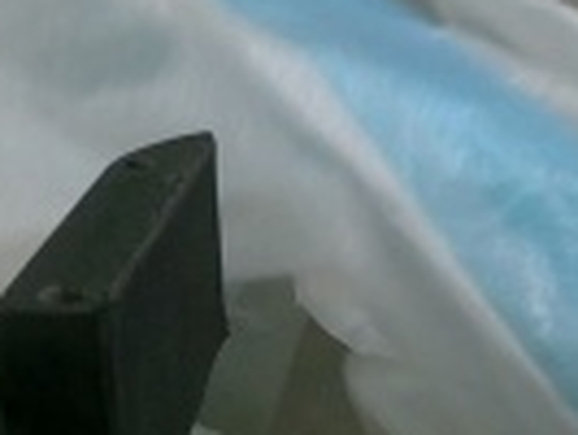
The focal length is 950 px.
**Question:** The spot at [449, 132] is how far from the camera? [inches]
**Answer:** 4.9 inches

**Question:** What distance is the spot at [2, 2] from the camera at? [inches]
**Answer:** 6.7 inches

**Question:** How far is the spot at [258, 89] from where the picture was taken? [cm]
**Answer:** 13.9 centimetres

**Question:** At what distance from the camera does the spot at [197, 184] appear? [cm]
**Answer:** 9.7 centimetres

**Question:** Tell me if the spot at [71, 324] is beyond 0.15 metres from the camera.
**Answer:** No

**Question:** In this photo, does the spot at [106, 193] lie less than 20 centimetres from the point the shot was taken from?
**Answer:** Yes

